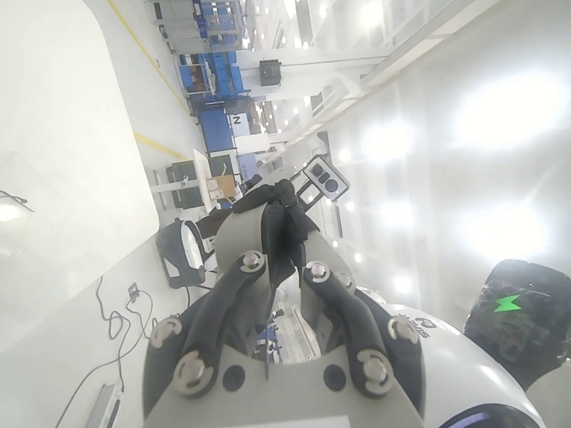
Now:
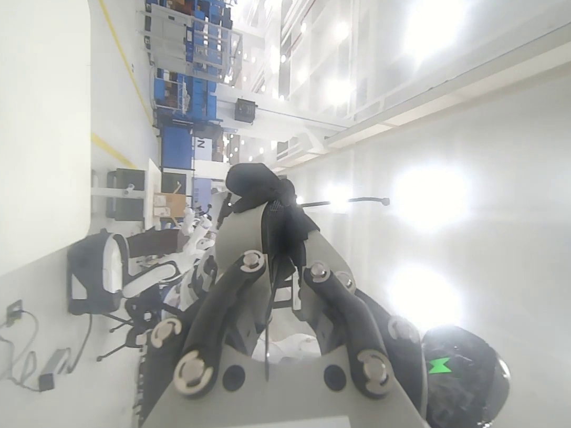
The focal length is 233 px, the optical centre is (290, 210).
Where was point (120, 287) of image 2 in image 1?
[201, 263]
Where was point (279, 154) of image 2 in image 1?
[314, 109]
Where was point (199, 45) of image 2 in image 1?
[210, 15]
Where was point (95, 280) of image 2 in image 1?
[181, 260]
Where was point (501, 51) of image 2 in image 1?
out of view
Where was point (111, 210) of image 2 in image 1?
[178, 201]
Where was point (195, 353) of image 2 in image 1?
on the gripper
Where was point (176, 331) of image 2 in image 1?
on the gripper
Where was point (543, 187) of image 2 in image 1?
out of view
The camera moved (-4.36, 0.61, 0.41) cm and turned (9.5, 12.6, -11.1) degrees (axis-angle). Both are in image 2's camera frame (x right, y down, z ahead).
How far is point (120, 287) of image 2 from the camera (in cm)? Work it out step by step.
Match in image 1: (201, 263)
Lens distortion: small
Corrected for the turn = (201, 263) rotated by (-9.5, -12.6, 11.1) degrees = (114, 288)
Shift in x = 114 - 120 = -6 px, too small to triangulate
Depth by eye: about 170.8 cm
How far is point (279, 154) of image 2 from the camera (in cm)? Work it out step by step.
Match in image 1: (314, 109)
Lens distortion: small
Corrected for the turn = (314, 109) rotated by (-9.5, -12.6, 11.1) degrees = (277, 154)
Shift in x = 277 - 279 = -2 px, too small to triangulate
Depth by eye: about 603.9 cm
